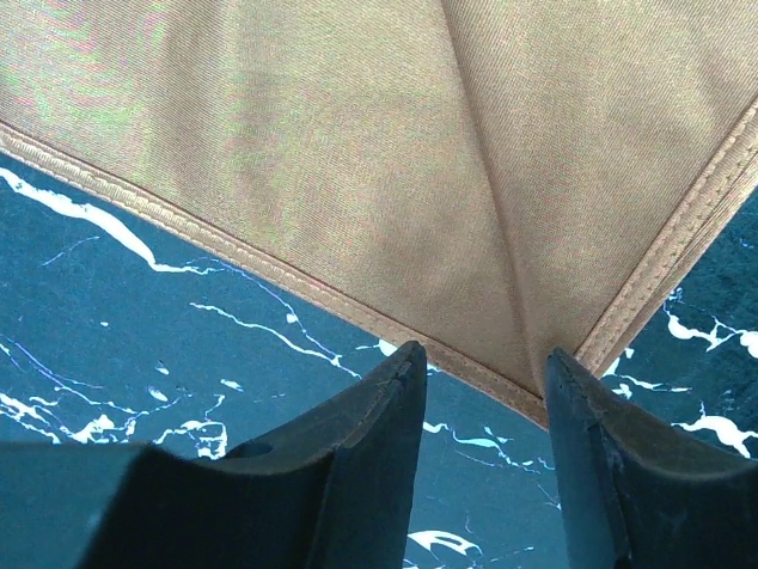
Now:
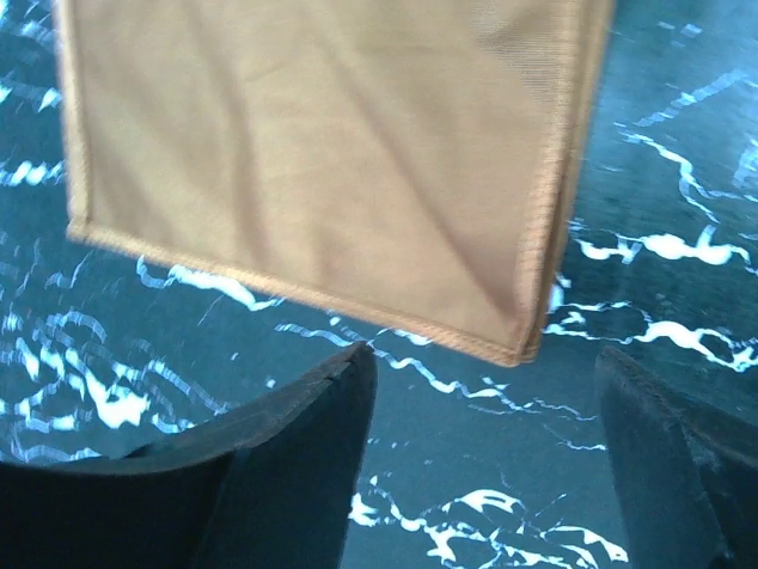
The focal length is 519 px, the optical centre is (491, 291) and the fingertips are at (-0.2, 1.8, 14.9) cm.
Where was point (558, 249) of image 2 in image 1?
[650, 312]
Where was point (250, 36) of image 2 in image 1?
out of view
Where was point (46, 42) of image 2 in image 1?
out of view
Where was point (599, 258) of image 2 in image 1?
[680, 337]
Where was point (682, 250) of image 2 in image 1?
out of view
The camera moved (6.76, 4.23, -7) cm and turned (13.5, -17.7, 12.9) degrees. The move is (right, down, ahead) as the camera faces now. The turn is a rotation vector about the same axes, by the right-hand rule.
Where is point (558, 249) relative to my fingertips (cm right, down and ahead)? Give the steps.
Match in image 1: (650, 312)
Lens distortion: small
With the camera's turn undone = (650, 312) rotated by (-13.5, 17.7, -12.9) degrees = (876, 387)
Shift in x = 876 - 558 = 318 px
Pixels from centre = 876 - 491 = 385 px
Depth = (focal length * move right - pixels from centre * move ahead) / shift = (519 * 6.76 - 385 * (-7)) / 318 = (3508.44 - (-2695)) / 318 = 6203.44 / 318 = 19.5 cm
Right of the camera = (x - centre x) * depth / focal length = (558 - 491) * 19.5 / 519 = 2.5 cm
Down from the camera = (y - centre y) * depth / focal length = (249 - 291) * 19.5 / 519 = -1.6 cm
From the fingertips = (right, down, depth) - fingertips = (2.5, -1.6, 19.5) - (-0.2, 1.8, 14.9) = (2.7, -3.4, 4.6) cm
Is that point where the fingertips would close? no
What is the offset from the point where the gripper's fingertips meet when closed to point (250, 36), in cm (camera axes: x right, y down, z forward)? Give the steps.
Match in image 1: out of view, so can't triangulate
Depth ≈ 21.0 cm
Right of the camera ≈ -9.9 cm
Down from the camera ≈ -10.5 cm
From the fingertips = (right, down, depth) - fingertips = (-9.9, -10.5, 21.0) - (-0.2, 1.8, 14.9) = (-9.7, -12.3, 6.1) cm
Is that point where the fingertips would close? no
